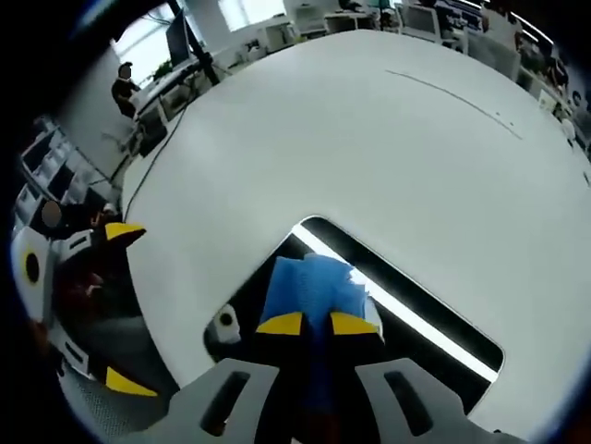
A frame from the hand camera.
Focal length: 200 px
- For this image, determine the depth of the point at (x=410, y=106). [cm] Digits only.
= 21.9
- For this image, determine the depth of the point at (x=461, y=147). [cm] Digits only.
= 17.2
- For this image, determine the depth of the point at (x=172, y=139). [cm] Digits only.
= 34.2
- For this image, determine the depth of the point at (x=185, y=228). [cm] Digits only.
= 20.5
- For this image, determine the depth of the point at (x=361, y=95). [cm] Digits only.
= 24.9
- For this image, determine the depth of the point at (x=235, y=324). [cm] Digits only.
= 13.9
